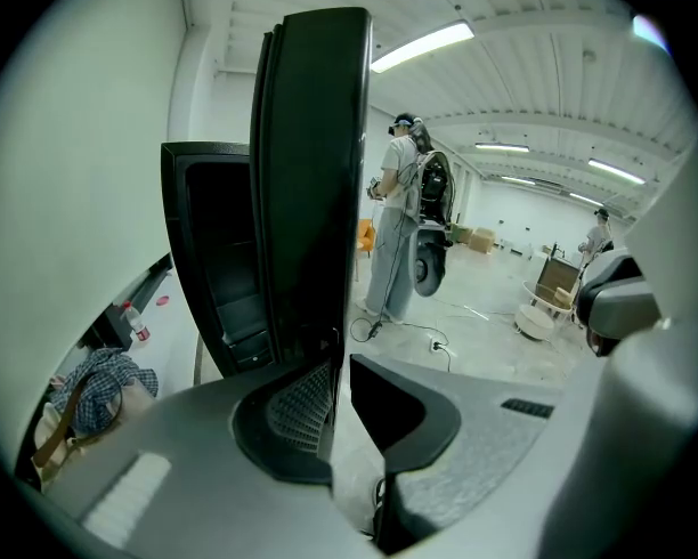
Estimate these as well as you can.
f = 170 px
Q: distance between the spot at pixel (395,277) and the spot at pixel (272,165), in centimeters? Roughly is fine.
133 centimeters
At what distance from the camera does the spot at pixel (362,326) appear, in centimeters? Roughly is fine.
Somewhere near 142 centimeters.
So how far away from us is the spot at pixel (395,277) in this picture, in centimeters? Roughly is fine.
About 134 centimeters.
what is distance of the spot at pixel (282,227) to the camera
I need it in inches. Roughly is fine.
About 3 inches.
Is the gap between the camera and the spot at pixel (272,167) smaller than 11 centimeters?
Yep.
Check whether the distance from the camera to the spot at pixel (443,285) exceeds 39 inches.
Yep.
